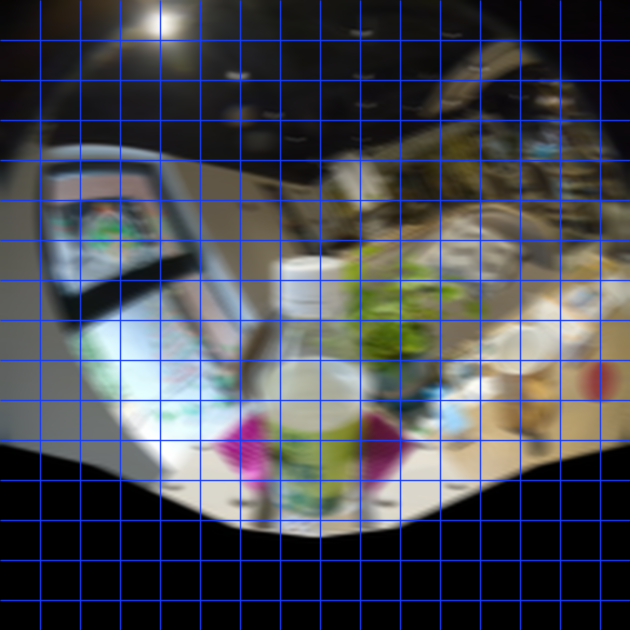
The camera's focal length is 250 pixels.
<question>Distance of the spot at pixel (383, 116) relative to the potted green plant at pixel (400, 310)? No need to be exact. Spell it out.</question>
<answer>five hundred twenty-four centimetres</answer>
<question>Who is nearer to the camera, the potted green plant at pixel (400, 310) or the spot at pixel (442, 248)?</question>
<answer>the potted green plant at pixel (400, 310)</answer>
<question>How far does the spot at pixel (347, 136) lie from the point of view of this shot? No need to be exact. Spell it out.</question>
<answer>three hundred ninety-five centimetres</answer>
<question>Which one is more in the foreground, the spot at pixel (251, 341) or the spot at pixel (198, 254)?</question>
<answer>the spot at pixel (251, 341)</answer>
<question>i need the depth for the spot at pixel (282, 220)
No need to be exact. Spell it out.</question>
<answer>three hundred thirty-nine centimetres</answer>
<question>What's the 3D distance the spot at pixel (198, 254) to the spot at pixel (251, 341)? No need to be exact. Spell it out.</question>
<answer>eighty centimetres</answer>
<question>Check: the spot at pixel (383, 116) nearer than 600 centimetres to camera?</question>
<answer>yes</answer>
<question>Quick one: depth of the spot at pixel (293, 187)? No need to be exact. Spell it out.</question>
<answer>four hundred seventy-five centimetres</answer>
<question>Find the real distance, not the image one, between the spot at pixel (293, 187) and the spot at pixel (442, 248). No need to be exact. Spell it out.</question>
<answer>four hundred forty-nine centimetres</answer>
